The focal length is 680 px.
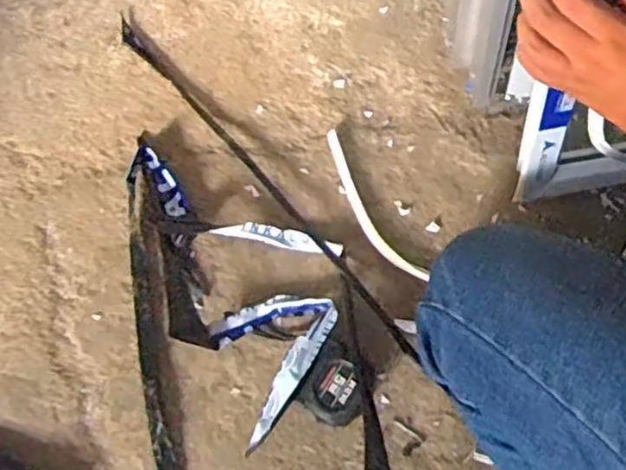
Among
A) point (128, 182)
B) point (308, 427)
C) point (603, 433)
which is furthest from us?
point (128, 182)

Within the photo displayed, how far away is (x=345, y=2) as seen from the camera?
0.78 metres

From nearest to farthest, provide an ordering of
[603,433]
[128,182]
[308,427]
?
[603,433], [308,427], [128,182]

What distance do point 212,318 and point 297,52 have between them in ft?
1.01

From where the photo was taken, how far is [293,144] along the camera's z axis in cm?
74.4

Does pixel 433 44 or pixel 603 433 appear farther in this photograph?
pixel 433 44

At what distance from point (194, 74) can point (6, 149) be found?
0.21m

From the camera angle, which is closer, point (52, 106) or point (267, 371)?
point (267, 371)

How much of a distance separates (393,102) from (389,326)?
9.75 inches

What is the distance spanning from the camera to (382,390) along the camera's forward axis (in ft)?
2.24

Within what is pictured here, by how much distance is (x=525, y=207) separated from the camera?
698 mm

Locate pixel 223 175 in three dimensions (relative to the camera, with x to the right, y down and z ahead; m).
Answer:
(-0.094, -0.064, 0.735)

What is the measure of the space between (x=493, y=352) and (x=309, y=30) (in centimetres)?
43.8

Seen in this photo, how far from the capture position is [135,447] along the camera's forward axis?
69.0 centimetres

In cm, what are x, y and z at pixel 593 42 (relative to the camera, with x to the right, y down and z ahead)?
(19.9, -13.6, 45.3)

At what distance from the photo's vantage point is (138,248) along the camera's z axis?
0.72 metres

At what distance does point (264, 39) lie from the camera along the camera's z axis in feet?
2.54

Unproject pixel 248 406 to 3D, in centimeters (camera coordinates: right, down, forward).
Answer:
(-6.0, 16.4, 69.1)

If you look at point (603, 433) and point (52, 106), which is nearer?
point (603, 433)

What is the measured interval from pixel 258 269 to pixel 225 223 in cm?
5.8

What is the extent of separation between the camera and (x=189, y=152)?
0.75 metres

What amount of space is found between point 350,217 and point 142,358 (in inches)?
9.59

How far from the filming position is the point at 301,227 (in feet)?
2.33
